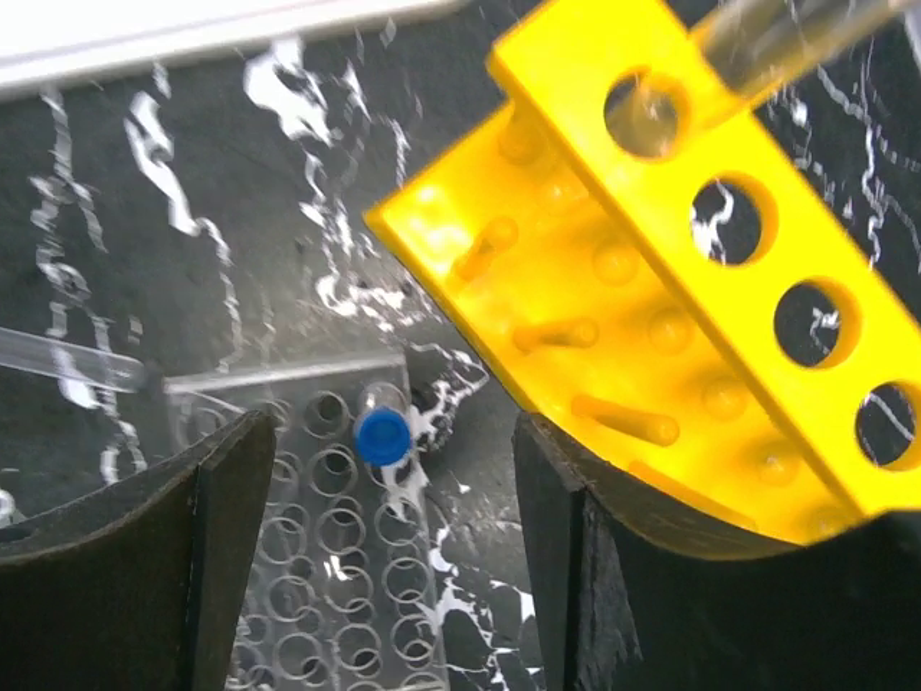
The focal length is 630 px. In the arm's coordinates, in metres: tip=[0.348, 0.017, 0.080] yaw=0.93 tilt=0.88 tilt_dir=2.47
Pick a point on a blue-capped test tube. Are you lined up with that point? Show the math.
Blue-capped test tube: at (382, 423)
Going straight down, the gripper lands at: (389, 425)
Gap right in the picture ≈ -0.001 m
Gap up in the picture ≈ 0.000 m
Picture right, in the arm's axes = (cos(yaw), sin(yaw)) = (cos(0.93), sin(0.93)) = (0.598, 0.802)
Picture up, in the arm's axes = (-sin(yaw), cos(yaw)) = (-0.802, 0.598)
Move = gap right × picture right + gap up × picture up = -0.001 × (0.598, 0.802) + 0.000 × (-0.802, 0.598) = (-0.001, -0.001) m
New position = tip + move = (0.348, 0.017) + (-0.001, -0.001) = (0.347, 0.016) m
Length of the move = √((-0.001)² + (-0.001)²) = 0.001 m
Lined up (within 0.02 m)? 0.001 < 0.02, so yes
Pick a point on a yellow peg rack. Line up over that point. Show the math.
Yellow peg rack: at (618, 327)
Going straight down, the gripper lands at: (389, 425)
Gap right in the picture ≈ 0.082 m
Gap up in the picture ≈ 0.026 m
Picture right, in the arm's axes = (cos(yaw), sin(yaw)) = (cos(0.93), sin(0.93)) = (0.598, 0.802)
Picture up, in the arm's axes = (-sin(yaw), cos(yaw)) = (-0.802, 0.598)
Move = gap right × picture right + gap up × picture up = 0.082 × (0.598, 0.802) + 0.026 × (-0.802, 0.598) = (0.028, 0.081) m
New position = tip + move = (0.348, 0.017) + (0.028, 0.081) = (0.376, 0.098) m
Length of the move = √(0.028² + 0.081²) = 0.086 m
Lined up already (within 0.02 m)? 0.086 ≥ 0.02, so no
